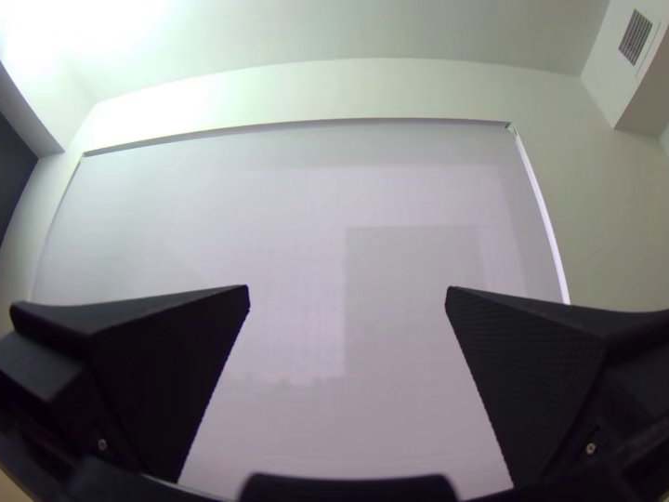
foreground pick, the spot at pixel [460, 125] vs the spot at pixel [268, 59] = The spot at pixel [460, 125]
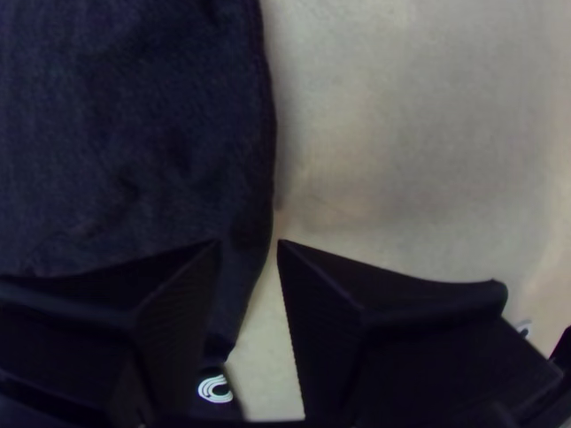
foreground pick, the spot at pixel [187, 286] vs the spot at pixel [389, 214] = The spot at pixel [187, 286]
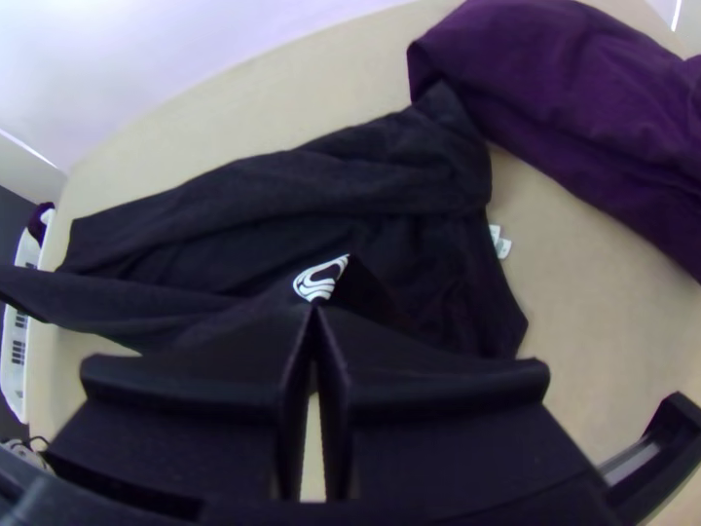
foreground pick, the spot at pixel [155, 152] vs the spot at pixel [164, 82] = The spot at pixel [155, 152]
